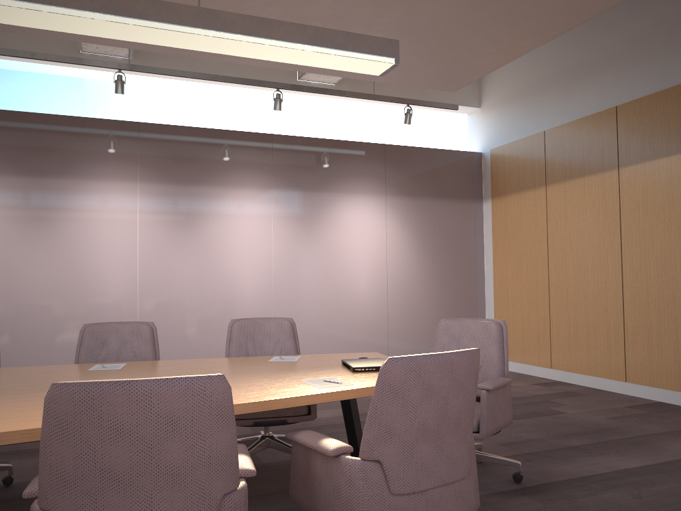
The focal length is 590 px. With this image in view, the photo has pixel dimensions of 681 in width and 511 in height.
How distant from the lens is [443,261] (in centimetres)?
812

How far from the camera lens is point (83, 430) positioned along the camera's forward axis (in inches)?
60.6

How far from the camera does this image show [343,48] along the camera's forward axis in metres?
3.13

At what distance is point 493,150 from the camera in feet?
26.9

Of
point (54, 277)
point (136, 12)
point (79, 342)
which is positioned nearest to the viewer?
point (136, 12)

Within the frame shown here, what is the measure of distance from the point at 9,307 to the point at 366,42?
4868 millimetres

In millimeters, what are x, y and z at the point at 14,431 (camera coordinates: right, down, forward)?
(-1017, 549, 1839)

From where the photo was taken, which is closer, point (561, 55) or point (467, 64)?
point (467, 64)

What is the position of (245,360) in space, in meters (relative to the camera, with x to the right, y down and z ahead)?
(-0.56, 0.62, 3.47)

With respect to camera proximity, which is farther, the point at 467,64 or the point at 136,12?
the point at 467,64

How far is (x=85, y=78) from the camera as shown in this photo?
22.2 ft

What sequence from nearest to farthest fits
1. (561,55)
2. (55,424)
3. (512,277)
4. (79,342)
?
(55,424)
(79,342)
(561,55)
(512,277)

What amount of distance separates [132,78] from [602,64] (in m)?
5.34

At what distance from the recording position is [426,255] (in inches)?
316

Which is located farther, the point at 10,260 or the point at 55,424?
the point at 10,260

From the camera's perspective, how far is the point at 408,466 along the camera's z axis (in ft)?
6.62

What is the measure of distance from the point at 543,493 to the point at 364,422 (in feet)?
6.51

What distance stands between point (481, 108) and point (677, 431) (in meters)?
5.23

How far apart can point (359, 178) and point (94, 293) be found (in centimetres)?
349

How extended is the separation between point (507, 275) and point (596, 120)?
2.31 metres

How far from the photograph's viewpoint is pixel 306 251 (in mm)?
7346

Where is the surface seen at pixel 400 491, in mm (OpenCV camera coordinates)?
(204, 798, 1997)

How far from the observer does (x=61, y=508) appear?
5.14ft
